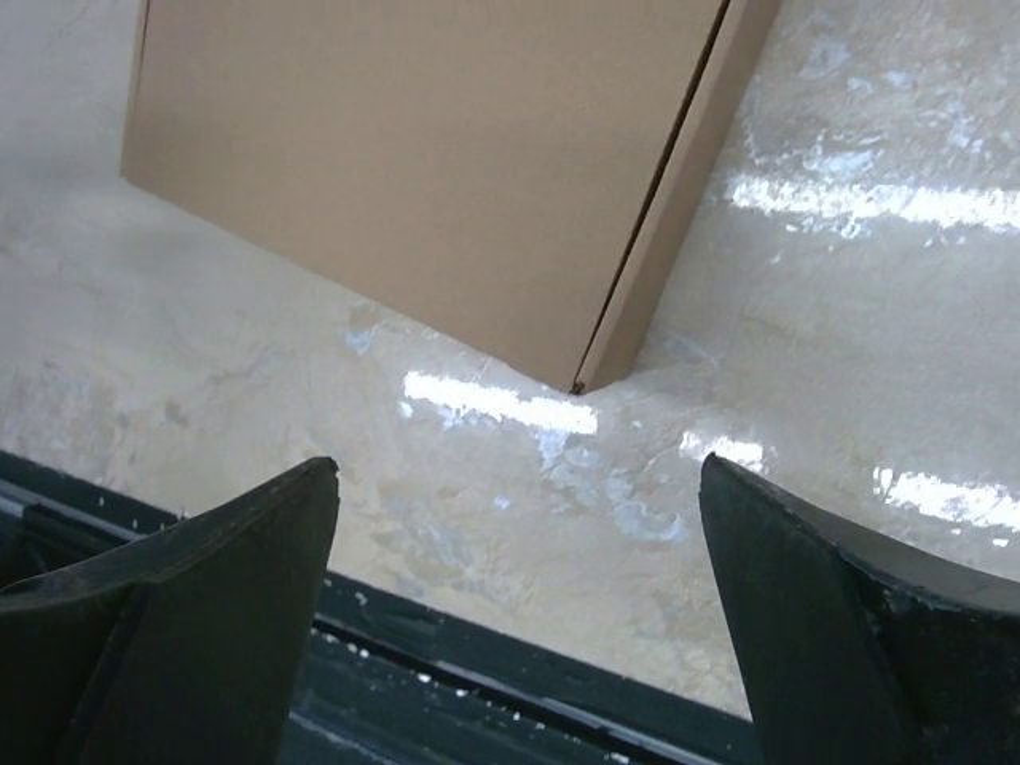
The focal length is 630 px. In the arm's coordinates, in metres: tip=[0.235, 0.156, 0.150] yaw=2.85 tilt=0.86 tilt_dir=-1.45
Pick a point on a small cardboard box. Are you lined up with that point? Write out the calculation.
Small cardboard box: pixel (490, 166)
Going straight down, the gripper lands at: (655, 401)
Error right in the image ≈ -0.045 m
Error up in the image ≈ 0.090 m
Image right, in the arm's axes = (cos(yaw), sin(yaw)) = (cos(2.85), sin(2.85)) = (-0.958, 0.287)
Image up, in the arm's axes = (-sin(yaw), cos(yaw)) = (-0.287, -0.958)
Move = error right * image right + error up * image up = -0.045 * (-0.958, 0.287) + 0.090 * (-0.287, -0.958) = (0.017, -0.099) m
New position = tip + move = (0.235, 0.156) + (0.017, -0.099) = (0.252, 0.057) m
Length of the move = sqrt(0.017^2 + (-0.099)^2) = 0.100 m
Lined up (within 0.02 m)? 0.100 >= 0.02, so no
